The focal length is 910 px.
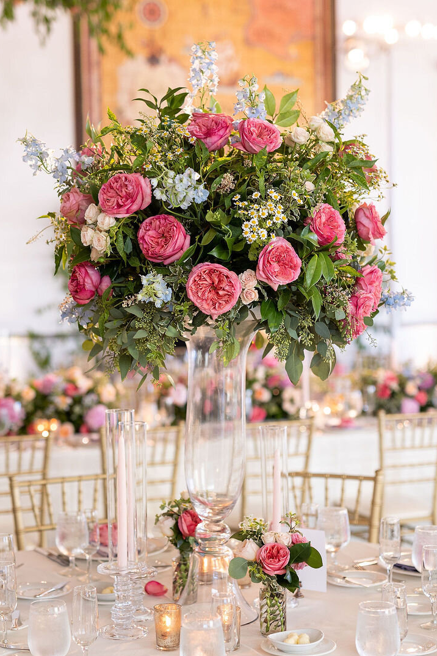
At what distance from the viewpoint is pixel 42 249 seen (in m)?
7.51

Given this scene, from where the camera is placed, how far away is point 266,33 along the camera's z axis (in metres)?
8.24

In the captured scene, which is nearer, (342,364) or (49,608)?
(49,608)

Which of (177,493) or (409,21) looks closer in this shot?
(177,493)

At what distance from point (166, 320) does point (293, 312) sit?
10.4 inches

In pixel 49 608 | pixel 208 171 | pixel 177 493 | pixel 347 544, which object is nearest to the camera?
pixel 49 608

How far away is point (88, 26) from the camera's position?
7.20m

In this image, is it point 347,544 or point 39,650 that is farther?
point 347,544

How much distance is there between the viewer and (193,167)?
1796 millimetres

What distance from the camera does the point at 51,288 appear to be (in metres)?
7.63

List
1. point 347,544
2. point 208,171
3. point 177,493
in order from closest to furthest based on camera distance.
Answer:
1. point 208,171
2. point 347,544
3. point 177,493

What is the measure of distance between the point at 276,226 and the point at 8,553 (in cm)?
90

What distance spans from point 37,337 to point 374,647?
633 centimetres

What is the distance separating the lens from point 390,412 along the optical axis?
446cm

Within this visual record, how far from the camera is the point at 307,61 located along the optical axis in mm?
8341

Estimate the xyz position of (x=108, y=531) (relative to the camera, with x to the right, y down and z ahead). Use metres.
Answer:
(-0.22, 0.40, 1.77)

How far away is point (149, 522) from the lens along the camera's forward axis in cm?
311

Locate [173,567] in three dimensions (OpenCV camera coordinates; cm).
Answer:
(-11, 59, 221)

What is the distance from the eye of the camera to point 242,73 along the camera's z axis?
8.22 m

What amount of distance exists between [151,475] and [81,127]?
15.1 feet

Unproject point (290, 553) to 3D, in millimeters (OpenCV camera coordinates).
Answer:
(142, 442, 1763)

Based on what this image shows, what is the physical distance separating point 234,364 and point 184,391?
7.20 ft

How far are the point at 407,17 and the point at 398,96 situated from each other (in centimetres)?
75
